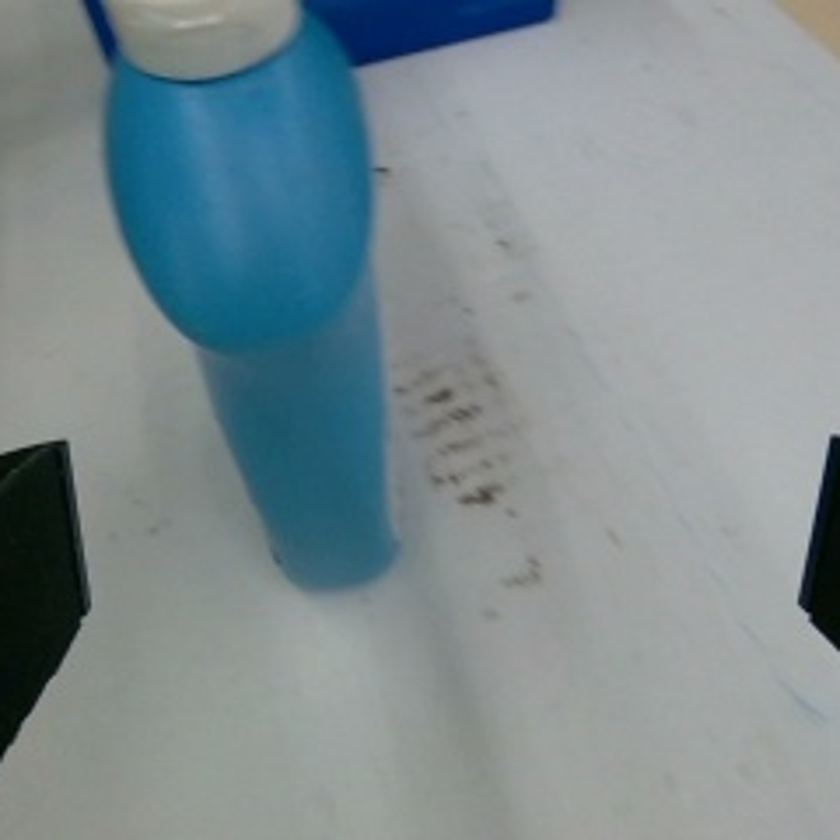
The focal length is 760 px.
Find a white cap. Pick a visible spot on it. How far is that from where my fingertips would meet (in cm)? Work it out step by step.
Where the fingertips would meet: pixel (419, 463), depth ≈ 11.2 cm
White cap: pixel (187, 40), depth ≈ 13.0 cm
Forward = object depth − fingertip depth = 13.0 − 11.2 = 1.8 cm
Right of the fingertips ≈ -3.8 cm
Down from the fingertips ≈ -7.1 cm
Distance = √(forward² + right² + down²) = √(1.8² + (-3.8)² + (-7.1)²) = 8.3 cm
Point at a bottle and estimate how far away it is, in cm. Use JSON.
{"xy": [239, 152], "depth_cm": 13.9}
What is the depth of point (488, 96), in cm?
39.6
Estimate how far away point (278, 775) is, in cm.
23.1
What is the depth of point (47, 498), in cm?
8.9
